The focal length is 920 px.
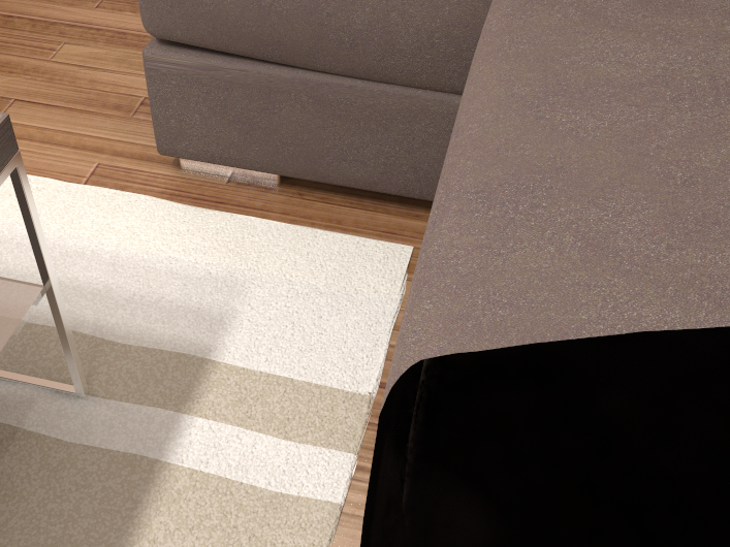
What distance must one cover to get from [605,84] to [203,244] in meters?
0.87

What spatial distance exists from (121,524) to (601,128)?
87 cm

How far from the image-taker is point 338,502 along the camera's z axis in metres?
1.37

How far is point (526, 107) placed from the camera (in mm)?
1151

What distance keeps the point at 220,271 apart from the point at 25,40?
1001 millimetres

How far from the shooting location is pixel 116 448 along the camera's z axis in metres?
1.42

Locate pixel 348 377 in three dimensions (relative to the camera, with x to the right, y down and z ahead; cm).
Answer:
(-3, 18, 155)

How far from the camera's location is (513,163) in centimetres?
107

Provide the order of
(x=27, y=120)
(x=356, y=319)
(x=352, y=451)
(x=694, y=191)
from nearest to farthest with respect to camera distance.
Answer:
(x=694, y=191)
(x=352, y=451)
(x=356, y=319)
(x=27, y=120)

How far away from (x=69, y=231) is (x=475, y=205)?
1.02 metres

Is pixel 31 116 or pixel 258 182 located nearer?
pixel 258 182

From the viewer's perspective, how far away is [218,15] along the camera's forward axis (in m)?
1.61

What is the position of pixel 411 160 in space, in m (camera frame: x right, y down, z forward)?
(0.09, -0.21, 1.74)

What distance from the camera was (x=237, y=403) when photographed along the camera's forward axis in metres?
1.49

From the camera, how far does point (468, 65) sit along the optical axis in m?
1.57

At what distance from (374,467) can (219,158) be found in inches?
41.8

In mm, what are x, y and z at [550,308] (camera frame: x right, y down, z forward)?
(181, 34, 902)

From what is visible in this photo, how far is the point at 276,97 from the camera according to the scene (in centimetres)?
171

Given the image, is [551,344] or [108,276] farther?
[108,276]

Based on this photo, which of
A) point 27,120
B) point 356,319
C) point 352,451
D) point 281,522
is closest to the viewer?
point 281,522

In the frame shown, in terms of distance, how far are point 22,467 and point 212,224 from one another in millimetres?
614

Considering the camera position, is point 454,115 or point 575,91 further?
point 454,115

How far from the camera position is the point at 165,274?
1703mm
